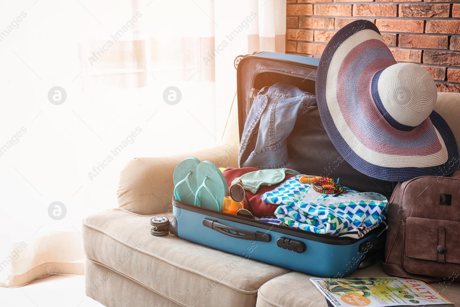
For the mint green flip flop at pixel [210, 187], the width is 0.3 feet.
